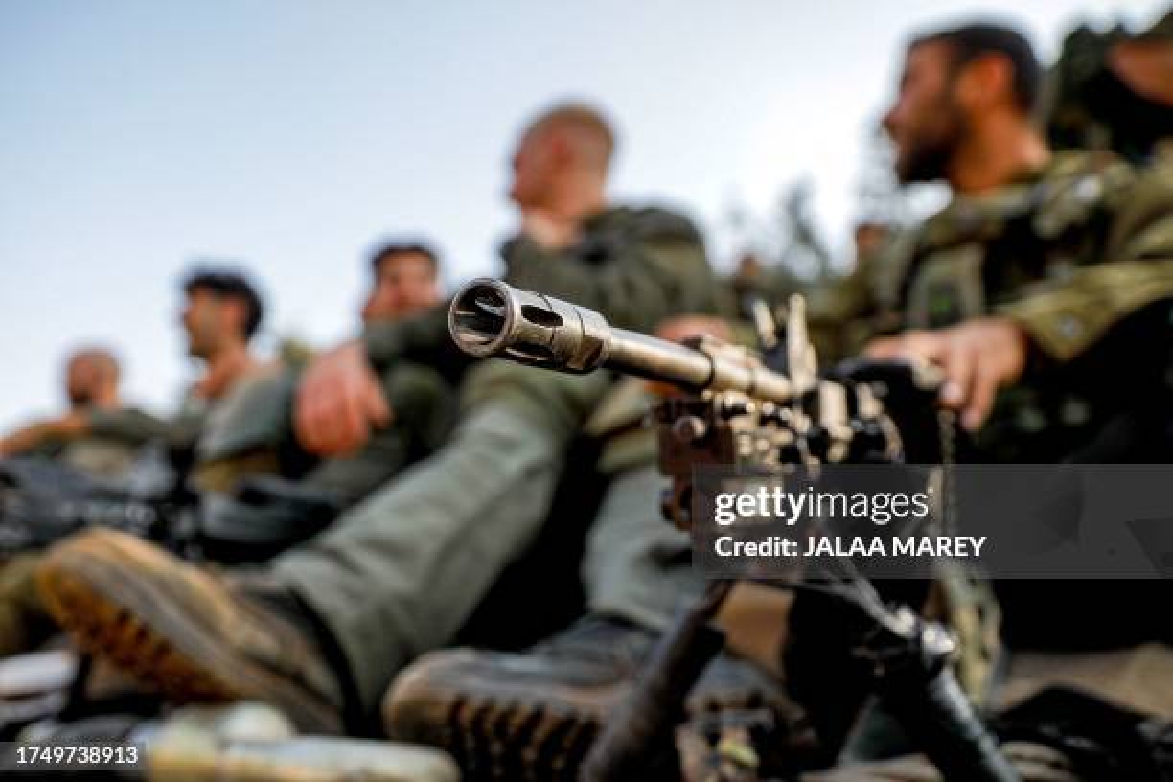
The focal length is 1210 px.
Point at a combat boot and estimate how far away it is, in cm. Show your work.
Location: (190, 625)
Opposite edges: (41, 564), (340, 690)
Span in pixels = √((340 − 41)² + (690 − 564)²) = 324 px
Actual span ≈ 26.4 cm
Depth = focal length × actual span ÷ span in pixels = 1210 × 26.4 ÷ 324 = 98.6 cm
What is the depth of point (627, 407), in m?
1.253
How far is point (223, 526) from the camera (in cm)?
130.3
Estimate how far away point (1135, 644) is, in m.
0.944
